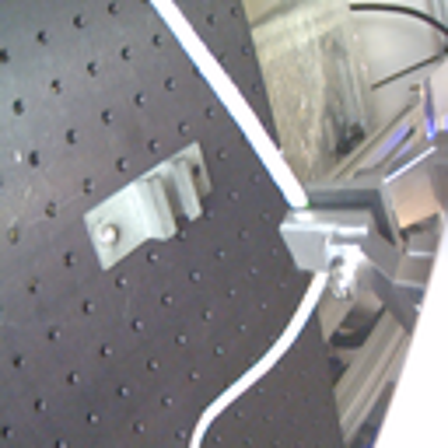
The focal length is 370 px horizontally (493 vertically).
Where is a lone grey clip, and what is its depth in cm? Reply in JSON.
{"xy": [148, 208], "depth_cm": 22.0}
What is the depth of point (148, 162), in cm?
23.5
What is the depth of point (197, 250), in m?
0.26
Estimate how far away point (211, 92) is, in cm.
26.2
